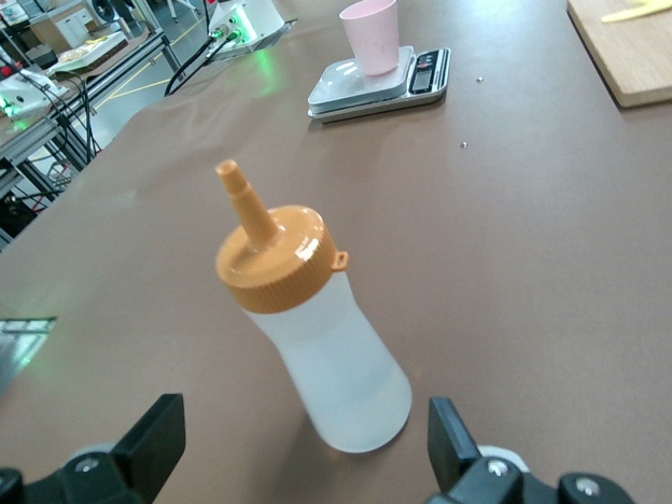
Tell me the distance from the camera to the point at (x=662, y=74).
42.0 cm
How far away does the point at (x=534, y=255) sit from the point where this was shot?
33.2 cm
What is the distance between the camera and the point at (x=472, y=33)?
69.5 cm
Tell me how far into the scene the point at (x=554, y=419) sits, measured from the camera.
24.4 cm
